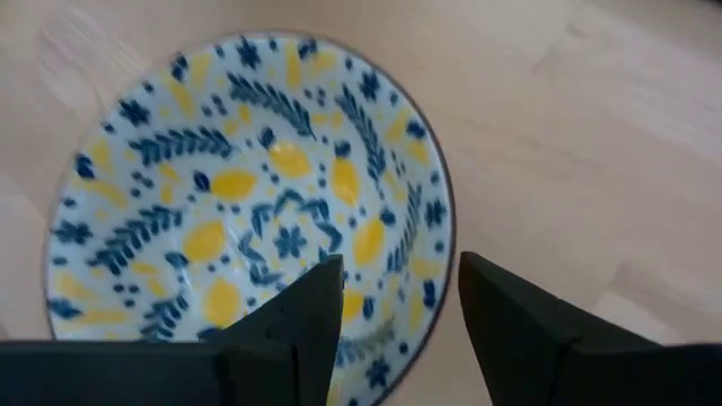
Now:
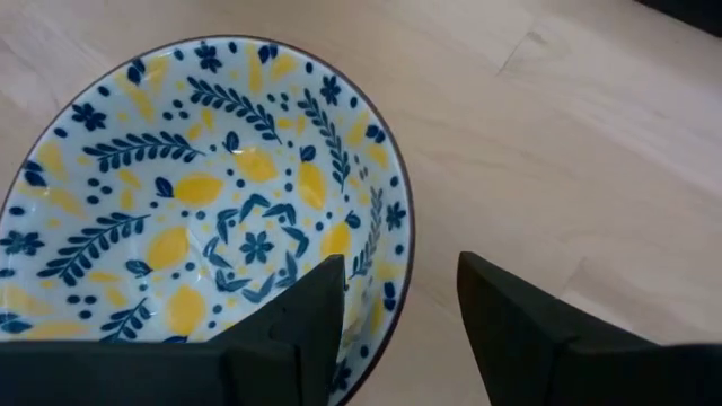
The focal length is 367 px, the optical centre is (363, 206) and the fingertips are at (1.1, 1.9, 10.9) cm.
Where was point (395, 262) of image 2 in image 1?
[434, 260]
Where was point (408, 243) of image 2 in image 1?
[449, 240]
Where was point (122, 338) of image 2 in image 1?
[162, 327]
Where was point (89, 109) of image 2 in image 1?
[135, 106]
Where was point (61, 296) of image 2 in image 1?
[108, 284]
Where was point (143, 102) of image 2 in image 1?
[185, 98]
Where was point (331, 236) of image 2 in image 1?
[364, 232]
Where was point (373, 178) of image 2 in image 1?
[412, 175]
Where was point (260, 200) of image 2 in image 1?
[293, 195]
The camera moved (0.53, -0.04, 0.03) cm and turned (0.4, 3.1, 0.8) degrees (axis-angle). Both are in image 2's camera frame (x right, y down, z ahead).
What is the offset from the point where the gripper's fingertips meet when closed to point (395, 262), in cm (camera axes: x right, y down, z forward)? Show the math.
Match in image 1: (434, 260)
Lens distortion: small
Corrected for the turn = (434, 260) rotated by (-0.4, -3.1, -0.8) degrees = (414, 261)
Disparity in x = 414 - 395 = 19 px
Pixels from centre = 414 - 363 = 51 px
Depth = (focal length * move right - pixels from centre * move ahead) / disparity = (367 * 0.53 - 51 * 0.03) / 19 = (194.51 - 1.53) / 19 = 192.98 / 19 = 10.2 cm
Right of the camera = (x - centre x) * depth / focal length = (395 - 363) * 10.2 / 367 = 0.9 cm
Down from the camera = (y - centre y) * depth / focal length = (262 - 206) * 10.2 / 367 = 1.6 cm
From the fingertips = (right, down, depth) - fingertips = (0.9, 1.6, 10.2) - (1.1, 1.9, 10.9) = (-0.2, -0.3, -0.7) cm
Would the fingertips close on that exact spot? yes
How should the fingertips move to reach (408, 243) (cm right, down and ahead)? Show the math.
Match in image 1: (449, 240)
Lens distortion: small
Corrected for the turn = (449, 240) rotated by (-0.4, -3.1, -0.8) degrees = (429, 241)
Disparity in x = 429 - 408 = 21 px
Pixels from centre = 429 - 363 = 66 px
Depth = (focal length * move right - pixels from centre * move ahead) / disparity = (367 * 0.53 - 66 * 0.03) / 21 = (194.51 - 1.98) / 21 = 192.53 / 21 = 9.2 cm
Right of the camera = (x - centre x) * depth / focal length = (408 - 363) * 9.2 / 367 = 1.1 cm
Down from the camera = (y - centre y) * depth / focal length = (243 - 206) * 9.2 / 367 = 0.9 cm
From the fingertips = (right, down, depth) - fingertips = (1.1, 0.9, 9.2) - (1.1, 1.9, 10.9) = (0.0, -1.0, -1.7) cm
Would the fingertips close on that exact spot? maybe
